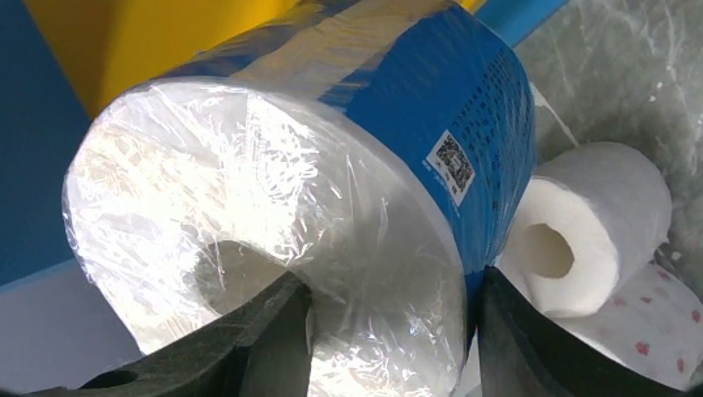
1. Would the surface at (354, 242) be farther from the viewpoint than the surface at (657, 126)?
No.
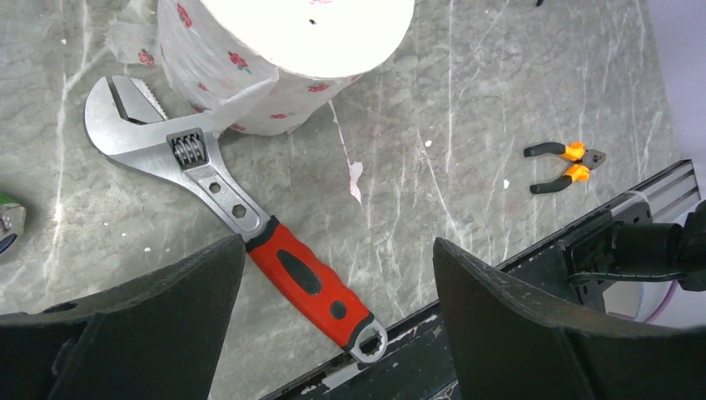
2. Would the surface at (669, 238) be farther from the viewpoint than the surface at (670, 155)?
No.
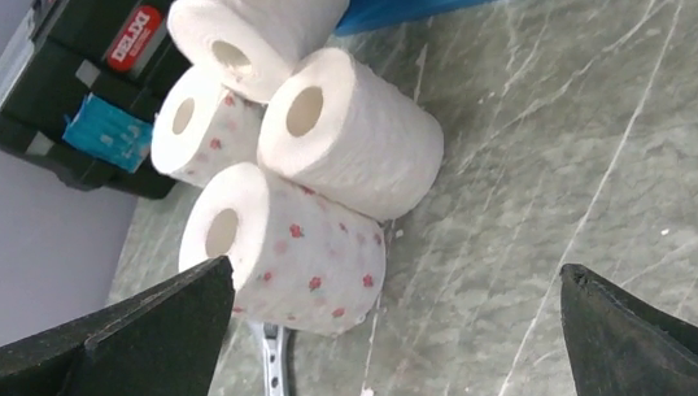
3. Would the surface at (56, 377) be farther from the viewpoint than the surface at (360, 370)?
No.
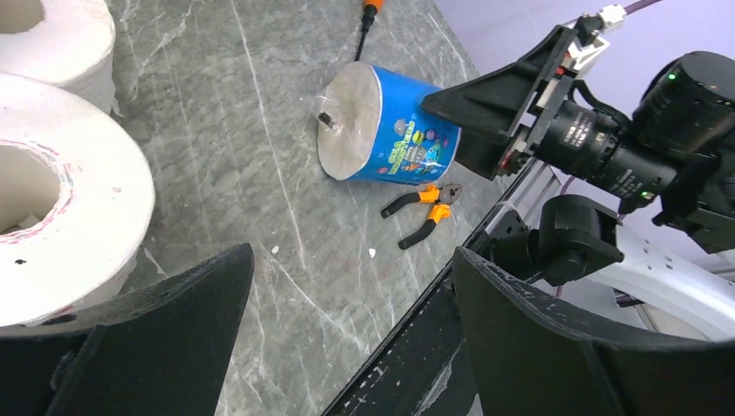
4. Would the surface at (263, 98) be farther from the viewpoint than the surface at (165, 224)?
Yes.
